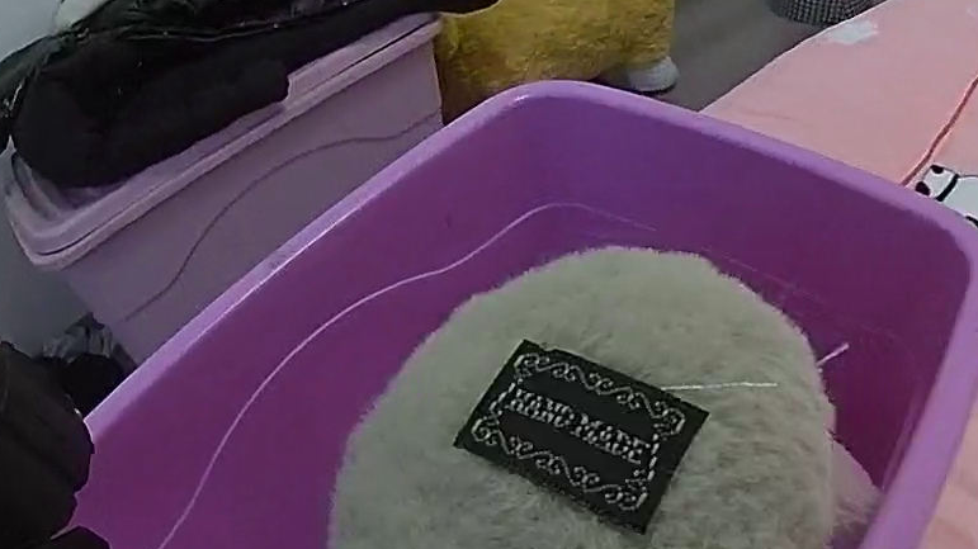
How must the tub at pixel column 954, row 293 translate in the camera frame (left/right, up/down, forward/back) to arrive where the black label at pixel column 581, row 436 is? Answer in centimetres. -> left 14.8, down 3.1 and back 17.9
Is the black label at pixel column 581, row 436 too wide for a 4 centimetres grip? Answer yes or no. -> no
